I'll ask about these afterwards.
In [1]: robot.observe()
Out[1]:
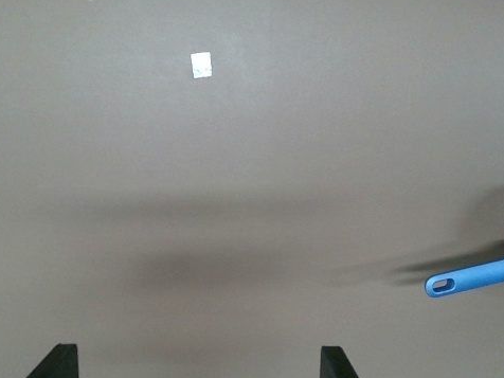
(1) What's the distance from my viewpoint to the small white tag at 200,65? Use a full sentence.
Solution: The distance from the camera to the small white tag at 200,65 is 53.1 cm.
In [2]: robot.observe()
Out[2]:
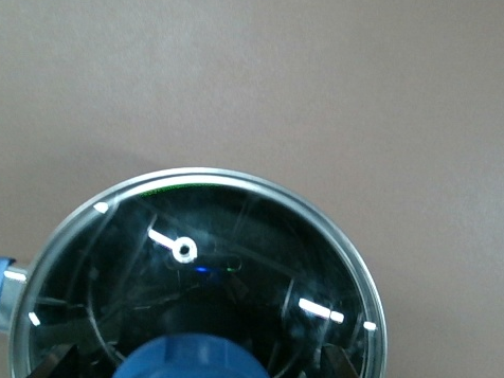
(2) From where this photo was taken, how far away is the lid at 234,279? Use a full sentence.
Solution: From the lens, the lid at 234,279 is about 17.6 cm away.
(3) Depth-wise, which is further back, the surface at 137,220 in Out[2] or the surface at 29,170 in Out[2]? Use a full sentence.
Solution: Of the surface at 137,220 in Out[2] and the surface at 29,170 in Out[2], the more remote from the camera is the surface at 29,170 in Out[2].
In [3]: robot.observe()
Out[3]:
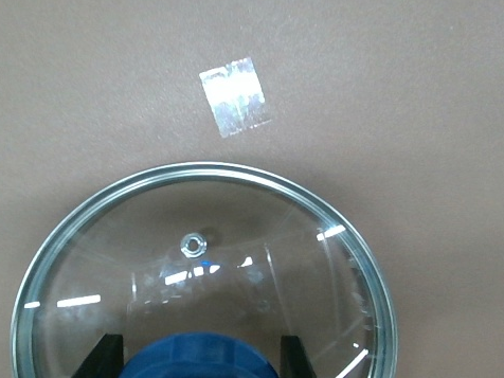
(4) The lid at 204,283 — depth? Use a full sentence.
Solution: The lid at 204,283 appears at a camera distance of 18.3 cm.
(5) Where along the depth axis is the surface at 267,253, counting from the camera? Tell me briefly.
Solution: The camera depth at the surface at 267,253 is 18.4 cm.
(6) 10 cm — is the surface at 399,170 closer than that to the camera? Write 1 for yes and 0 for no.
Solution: 0
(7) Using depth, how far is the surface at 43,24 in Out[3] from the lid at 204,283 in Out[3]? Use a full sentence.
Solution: The distance of the surface at 43,24 in Out[3] from the lid at 204,283 in Out[3] is about 12.9 cm.
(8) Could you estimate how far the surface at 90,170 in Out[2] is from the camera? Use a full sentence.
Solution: The surface at 90,170 in Out[2] appears at a camera distance of 25.1 cm.
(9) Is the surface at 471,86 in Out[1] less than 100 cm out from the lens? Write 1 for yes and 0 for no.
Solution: 1
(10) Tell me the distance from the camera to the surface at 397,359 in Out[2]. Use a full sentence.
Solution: In camera coordinates, the surface at 397,359 in Out[2] has a depth of 27.8 cm.
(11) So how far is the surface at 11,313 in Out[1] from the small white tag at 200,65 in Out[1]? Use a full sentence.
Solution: The real-world distance between the surface at 11,313 in Out[1] and the small white tag at 200,65 in Out[1] is approximately 44.4 cm.
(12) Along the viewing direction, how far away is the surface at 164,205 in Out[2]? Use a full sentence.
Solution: Relative to the camera, the surface at 164,205 in Out[2] sits at a depth of 17.8 cm.
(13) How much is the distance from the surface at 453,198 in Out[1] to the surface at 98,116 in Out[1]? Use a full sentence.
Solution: The surface at 453,198 in Out[1] and the surface at 98,116 in Out[1] are 50.6 cm apart.
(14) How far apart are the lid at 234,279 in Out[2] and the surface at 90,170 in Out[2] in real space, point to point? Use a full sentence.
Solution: Going straight from the lid at 234,279 in Out[2] to the surface at 90,170 in Out[2] covers 13.0 cm.
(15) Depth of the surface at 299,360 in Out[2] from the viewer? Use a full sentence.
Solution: The surface at 299,360 in Out[2] is at a depth of 17.7 cm.
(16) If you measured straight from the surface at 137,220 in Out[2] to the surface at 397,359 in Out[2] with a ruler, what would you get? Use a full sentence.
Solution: Measured in 3D, the distance from the surface at 137,220 in Out[2] to the surface at 397,359 in Out[2] is 20.6 cm.
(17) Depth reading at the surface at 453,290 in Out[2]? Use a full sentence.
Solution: Measured from the camera, the surface at 453,290 in Out[2] is 27.9 cm away.
